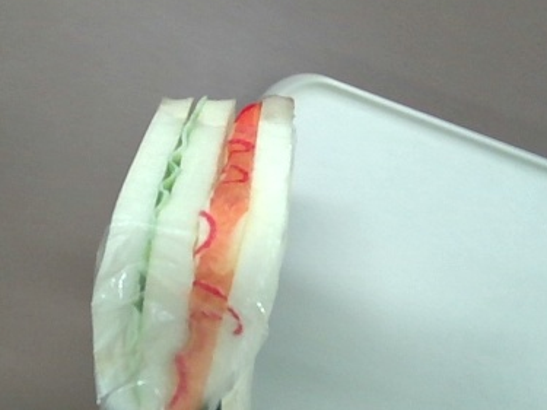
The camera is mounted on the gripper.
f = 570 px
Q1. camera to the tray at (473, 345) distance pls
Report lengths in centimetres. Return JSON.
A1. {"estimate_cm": 36.4}

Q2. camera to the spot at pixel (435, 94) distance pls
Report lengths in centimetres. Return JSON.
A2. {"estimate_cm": 35.6}

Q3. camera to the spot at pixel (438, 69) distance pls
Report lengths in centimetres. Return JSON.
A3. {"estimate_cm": 35.5}

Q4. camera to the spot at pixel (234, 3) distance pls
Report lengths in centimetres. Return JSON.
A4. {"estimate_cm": 34.6}

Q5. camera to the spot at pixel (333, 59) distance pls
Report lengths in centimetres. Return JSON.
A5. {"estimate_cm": 35.1}

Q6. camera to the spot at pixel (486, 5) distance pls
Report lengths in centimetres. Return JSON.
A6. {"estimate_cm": 35.3}

